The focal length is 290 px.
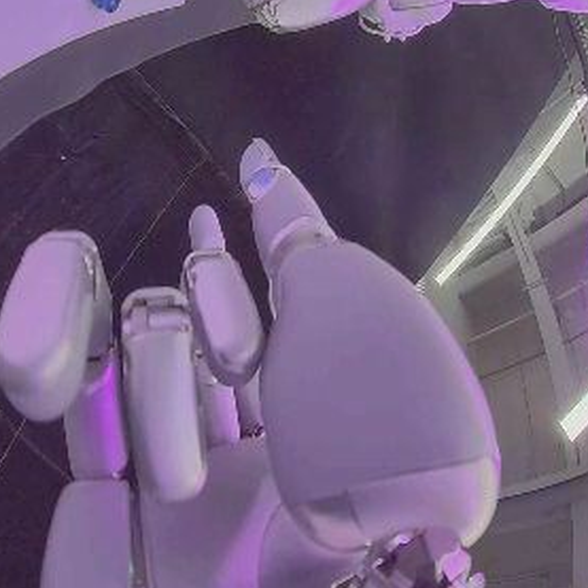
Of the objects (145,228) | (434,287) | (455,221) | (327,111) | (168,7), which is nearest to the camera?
(168,7)

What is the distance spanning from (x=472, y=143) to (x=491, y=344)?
196.9 centimetres

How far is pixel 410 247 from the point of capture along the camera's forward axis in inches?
53.71

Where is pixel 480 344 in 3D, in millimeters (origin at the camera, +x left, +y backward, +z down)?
(-1825, -2475, 427)

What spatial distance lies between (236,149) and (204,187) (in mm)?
187

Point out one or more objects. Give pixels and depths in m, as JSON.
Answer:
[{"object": "black table", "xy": [109, 162], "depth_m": 0.740}]

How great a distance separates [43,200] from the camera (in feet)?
1.990

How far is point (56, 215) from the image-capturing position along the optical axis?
2.062 ft

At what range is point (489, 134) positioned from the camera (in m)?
1.059

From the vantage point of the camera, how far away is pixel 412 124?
3.373 ft

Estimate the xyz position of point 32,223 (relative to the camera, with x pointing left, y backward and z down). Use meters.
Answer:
(0.718, -0.583, -0.139)

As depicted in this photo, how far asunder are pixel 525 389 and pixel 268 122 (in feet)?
9.210

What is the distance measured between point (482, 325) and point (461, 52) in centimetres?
225.6

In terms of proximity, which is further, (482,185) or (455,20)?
(482,185)

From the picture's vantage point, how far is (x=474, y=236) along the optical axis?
2221 mm

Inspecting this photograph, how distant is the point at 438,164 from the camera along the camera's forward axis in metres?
1.131

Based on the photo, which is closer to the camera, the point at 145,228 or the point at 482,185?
the point at 145,228

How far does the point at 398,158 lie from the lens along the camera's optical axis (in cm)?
110.5
